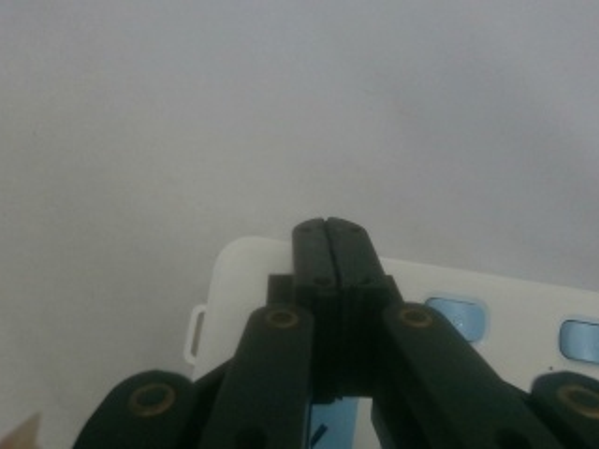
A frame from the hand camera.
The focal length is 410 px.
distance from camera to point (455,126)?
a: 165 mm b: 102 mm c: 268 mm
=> a: 165 mm
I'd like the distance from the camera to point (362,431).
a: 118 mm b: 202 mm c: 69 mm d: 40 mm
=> a: 118 mm
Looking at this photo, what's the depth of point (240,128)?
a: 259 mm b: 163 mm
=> b: 163 mm
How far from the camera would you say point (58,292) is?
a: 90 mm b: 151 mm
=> b: 151 mm
